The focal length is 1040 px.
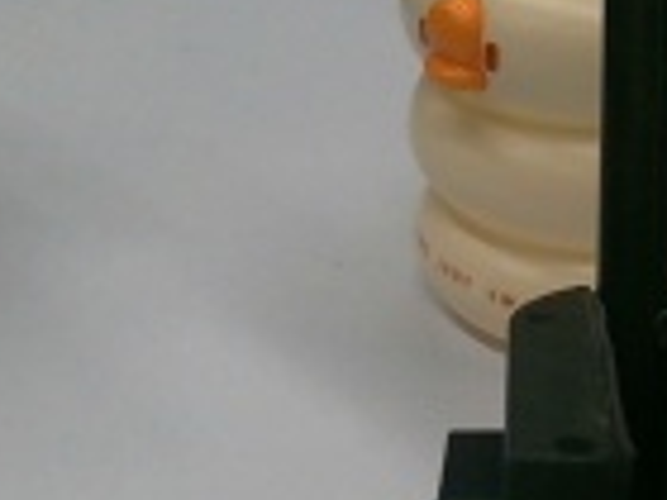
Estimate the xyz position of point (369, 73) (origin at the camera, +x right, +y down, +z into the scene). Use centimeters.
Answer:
(1.7, -7.3, 45.0)

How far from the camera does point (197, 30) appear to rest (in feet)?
1.667

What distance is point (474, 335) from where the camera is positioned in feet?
0.915

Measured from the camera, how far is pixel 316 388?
0.267 metres

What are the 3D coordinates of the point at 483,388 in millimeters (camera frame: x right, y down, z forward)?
(38, 35, 259)

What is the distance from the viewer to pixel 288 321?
294 millimetres

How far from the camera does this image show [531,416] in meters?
0.074

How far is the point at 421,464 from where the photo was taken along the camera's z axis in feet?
0.779

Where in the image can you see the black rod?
[640, 73]

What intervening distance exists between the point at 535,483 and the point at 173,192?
1.010 ft

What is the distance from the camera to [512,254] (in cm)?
25.0

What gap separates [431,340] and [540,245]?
1.94 inches

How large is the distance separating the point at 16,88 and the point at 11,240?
0.418 ft

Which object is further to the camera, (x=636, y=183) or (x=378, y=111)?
(x=378, y=111)

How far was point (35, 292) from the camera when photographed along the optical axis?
318 mm

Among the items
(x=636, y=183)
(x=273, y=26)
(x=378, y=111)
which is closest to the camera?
(x=636, y=183)

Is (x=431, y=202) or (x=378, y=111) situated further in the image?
(x=378, y=111)

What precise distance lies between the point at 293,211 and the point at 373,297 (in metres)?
0.059
